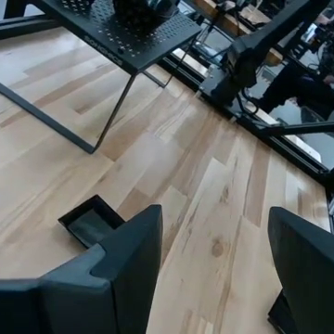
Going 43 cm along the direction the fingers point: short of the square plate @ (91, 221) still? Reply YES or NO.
NO

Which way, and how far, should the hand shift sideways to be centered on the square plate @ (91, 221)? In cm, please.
13.2 cm left

